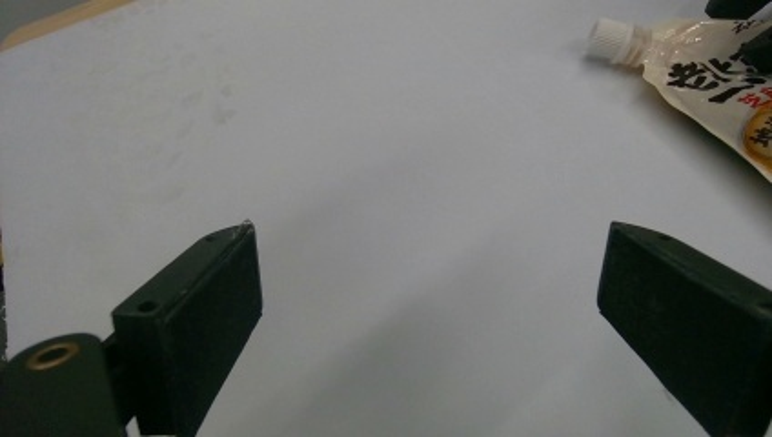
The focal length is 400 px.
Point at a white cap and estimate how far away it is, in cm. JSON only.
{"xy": [612, 31], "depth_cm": 19.9}
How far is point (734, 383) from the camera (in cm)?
6.3
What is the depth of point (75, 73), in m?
0.265
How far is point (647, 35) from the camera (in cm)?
19.9
